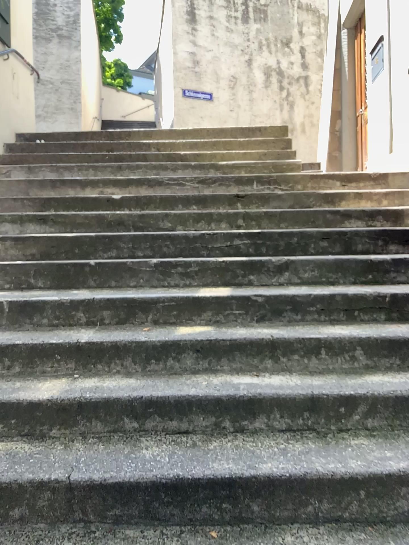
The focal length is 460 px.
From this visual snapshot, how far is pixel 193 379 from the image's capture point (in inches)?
75.3

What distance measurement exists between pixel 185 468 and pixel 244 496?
21cm

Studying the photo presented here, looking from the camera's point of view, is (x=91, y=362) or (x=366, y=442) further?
(x=91, y=362)

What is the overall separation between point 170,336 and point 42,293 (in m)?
0.83

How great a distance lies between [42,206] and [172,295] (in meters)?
1.57

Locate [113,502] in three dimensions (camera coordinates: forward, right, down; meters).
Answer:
(1.44, -0.29, 0.73)

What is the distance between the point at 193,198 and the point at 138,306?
53.9 inches

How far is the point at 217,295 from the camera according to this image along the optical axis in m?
2.48

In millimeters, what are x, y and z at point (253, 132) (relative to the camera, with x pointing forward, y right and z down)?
(4812, 506, -1460)

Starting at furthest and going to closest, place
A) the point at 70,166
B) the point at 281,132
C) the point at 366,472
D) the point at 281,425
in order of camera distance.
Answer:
the point at 281,132, the point at 70,166, the point at 281,425, the point at 366,472

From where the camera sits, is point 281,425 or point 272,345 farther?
point 272,345

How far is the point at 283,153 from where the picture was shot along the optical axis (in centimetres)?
450

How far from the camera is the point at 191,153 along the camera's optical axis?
14.6 feet

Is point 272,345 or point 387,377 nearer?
point 387,377

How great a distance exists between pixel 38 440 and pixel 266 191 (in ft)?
8.34

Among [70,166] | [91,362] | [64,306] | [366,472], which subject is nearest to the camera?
[366,472]

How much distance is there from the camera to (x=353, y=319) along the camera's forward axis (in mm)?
2266

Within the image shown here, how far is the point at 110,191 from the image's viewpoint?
12.0 ft

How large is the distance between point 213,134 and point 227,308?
2.97 meters

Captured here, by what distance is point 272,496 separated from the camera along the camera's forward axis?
1.45 metres

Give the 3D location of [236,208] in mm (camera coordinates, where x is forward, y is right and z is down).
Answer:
(3338, 227, -454)

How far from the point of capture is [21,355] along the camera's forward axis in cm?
208

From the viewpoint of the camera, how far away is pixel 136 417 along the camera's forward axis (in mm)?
1755
